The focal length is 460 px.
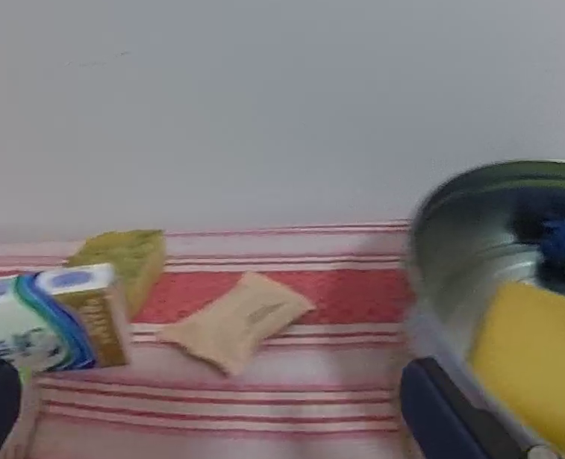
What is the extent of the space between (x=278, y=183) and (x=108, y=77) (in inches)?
5.40

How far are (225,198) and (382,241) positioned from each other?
11.3 cm

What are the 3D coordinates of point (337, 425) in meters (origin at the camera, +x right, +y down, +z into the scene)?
(0.024, 0.079, 0.175)

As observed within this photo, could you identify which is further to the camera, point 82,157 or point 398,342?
point 82,157

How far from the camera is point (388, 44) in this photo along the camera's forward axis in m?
0.280

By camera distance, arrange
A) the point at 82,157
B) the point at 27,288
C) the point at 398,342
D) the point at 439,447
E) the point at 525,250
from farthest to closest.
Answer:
1. the point at 82,157
2. the point at 525,250
3. the point at 398,342
4. the point at 27,288
5. the point at 439,447

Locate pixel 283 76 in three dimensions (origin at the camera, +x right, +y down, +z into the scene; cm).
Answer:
(0.2, -9.8, 28.7)

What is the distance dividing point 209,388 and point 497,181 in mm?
187

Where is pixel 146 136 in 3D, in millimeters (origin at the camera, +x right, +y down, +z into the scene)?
(-91, -64, 299)

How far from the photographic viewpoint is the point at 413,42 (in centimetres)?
27.9

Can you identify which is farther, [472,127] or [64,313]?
[472,127]

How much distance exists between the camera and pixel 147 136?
0.299 meters

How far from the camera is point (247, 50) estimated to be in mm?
277

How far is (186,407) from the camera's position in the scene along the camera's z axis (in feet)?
0.604

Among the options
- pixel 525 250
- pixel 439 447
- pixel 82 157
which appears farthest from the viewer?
pixel 82 157

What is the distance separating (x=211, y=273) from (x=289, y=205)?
86 mm

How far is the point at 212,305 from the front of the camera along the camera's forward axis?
0.777 feet

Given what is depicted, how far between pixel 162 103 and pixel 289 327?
16.8 cm

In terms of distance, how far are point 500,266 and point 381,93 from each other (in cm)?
13.5

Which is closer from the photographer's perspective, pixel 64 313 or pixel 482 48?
pixel 64 313

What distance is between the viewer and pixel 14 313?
0.555 feet

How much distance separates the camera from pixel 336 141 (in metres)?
0.309

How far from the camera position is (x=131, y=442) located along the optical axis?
0.166 meters
